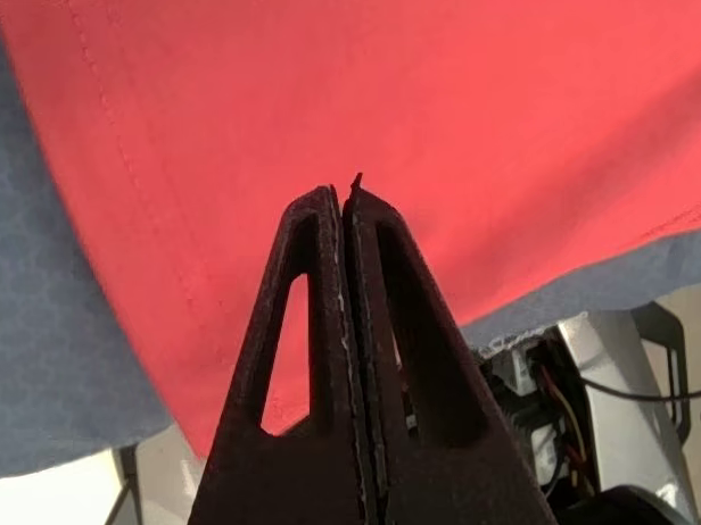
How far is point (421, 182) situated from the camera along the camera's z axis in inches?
7.29

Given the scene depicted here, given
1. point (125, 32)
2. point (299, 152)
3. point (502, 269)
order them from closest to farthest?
point (125, 32)
point (299, 152)
point (502, 269)

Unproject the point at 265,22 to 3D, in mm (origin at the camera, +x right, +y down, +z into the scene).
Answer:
(-18, -50, 152)

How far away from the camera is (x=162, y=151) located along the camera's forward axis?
15.3 centimetres

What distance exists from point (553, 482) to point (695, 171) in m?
0.606

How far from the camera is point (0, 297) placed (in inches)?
5.97

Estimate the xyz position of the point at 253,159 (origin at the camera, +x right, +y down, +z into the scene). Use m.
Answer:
(-0.022, -0.023, 0.162)

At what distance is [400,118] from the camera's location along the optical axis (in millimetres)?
175

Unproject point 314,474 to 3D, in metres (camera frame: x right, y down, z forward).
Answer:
(-0.004, 0.023, 0.082)

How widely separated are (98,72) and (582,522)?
0.452 m

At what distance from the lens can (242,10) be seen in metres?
0.149

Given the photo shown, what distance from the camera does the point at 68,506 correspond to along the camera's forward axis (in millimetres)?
565

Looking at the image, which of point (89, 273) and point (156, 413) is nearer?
point (89, 273)

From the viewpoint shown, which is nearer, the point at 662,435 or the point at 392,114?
the point at 392,114

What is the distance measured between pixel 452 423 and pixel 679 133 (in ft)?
0.485

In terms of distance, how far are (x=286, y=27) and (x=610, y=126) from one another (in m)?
0.097

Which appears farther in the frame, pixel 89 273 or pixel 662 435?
pixel 662 435

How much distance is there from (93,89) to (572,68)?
119 mm

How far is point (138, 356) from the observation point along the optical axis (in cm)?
16.7

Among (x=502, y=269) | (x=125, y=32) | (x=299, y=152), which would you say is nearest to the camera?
(x=125, y=32)

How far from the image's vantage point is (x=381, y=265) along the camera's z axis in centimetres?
11.3

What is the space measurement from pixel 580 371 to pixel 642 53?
510 millimetres

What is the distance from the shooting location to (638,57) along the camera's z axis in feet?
0.653
